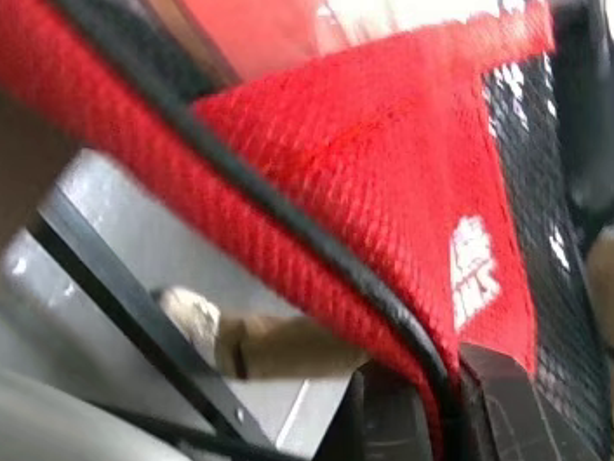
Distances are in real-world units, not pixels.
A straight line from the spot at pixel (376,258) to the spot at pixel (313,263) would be 0.7 centimetres long.
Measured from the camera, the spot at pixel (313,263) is 7.2 centimetres away.
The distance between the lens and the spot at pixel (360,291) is 7.3 centimetres.
